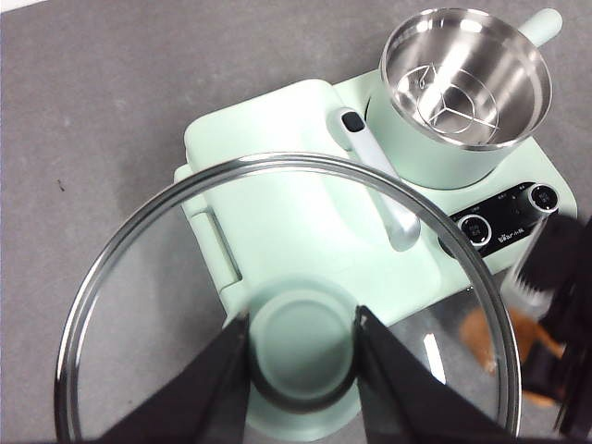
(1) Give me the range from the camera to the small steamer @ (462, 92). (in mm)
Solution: About 443 mm.
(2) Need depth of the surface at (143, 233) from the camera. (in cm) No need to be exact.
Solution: About 16 cm.
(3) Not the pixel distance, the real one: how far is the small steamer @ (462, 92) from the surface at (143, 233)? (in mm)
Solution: About 389 mm.
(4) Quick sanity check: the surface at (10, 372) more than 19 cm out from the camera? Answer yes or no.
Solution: Yes.
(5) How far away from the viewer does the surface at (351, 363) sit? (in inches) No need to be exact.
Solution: About 4 in.
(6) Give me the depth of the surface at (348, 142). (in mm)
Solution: About 377 mm.
